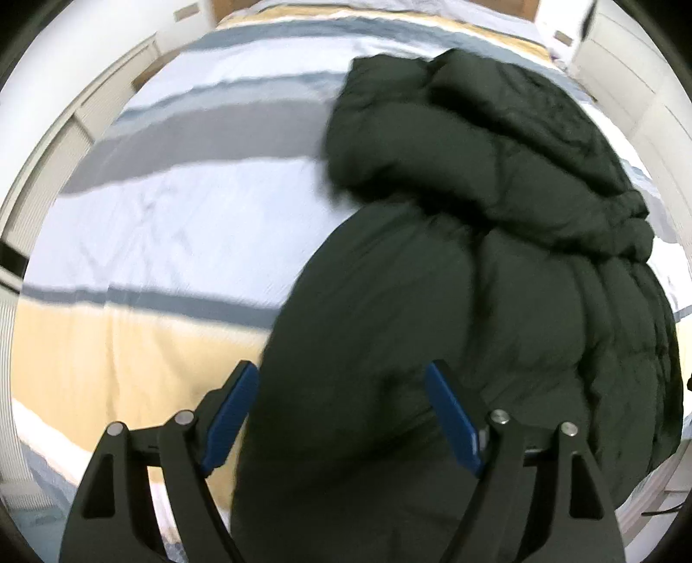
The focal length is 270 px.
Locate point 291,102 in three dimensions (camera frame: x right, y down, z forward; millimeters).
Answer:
(-82, -295, 332)

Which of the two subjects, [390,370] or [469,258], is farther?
[469,258]

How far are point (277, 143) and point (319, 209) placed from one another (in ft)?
0.420

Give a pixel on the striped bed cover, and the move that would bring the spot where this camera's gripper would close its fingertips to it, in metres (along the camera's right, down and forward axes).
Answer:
[152,225], offset (-0.234, -0.116, 0.125)

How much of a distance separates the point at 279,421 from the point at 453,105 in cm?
31.9

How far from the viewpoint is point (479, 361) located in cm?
16.0

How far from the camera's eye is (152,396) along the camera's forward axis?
0.640 feet

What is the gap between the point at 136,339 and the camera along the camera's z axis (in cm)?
21.1

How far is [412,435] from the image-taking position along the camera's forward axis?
0.487ft

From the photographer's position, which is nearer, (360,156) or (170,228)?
(360,156)

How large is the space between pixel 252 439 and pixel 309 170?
0.879 ft

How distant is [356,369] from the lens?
16.4 cm

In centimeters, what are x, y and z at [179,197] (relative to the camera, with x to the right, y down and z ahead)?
(-20.3, -11.7, 26.7)

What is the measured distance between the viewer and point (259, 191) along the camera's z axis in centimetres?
26.7

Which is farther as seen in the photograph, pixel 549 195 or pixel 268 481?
pixel 549 195

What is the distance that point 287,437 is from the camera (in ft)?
0.495

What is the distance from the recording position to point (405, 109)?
0.672ft

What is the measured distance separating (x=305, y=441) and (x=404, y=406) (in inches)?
2.64
